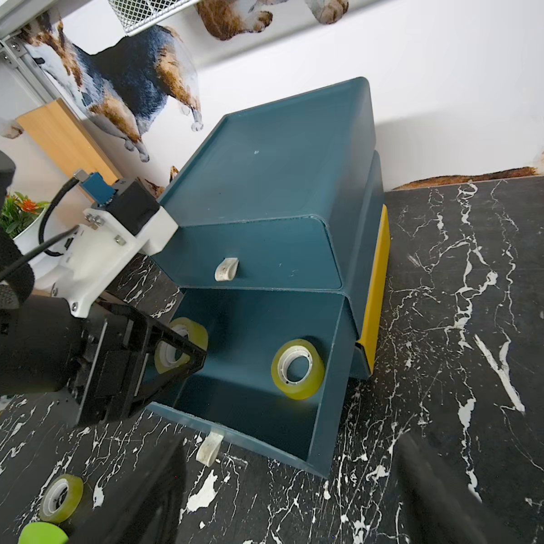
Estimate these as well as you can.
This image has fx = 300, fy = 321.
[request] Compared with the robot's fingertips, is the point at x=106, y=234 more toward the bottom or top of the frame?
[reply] Top.
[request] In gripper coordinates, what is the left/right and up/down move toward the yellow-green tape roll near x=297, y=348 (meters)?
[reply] Right: 0.003 meters, down: 0.101 meters.
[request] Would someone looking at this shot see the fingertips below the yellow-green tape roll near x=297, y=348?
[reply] Yes.
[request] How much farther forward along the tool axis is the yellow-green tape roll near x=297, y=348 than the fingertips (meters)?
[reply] Approximately 0.170 meters.
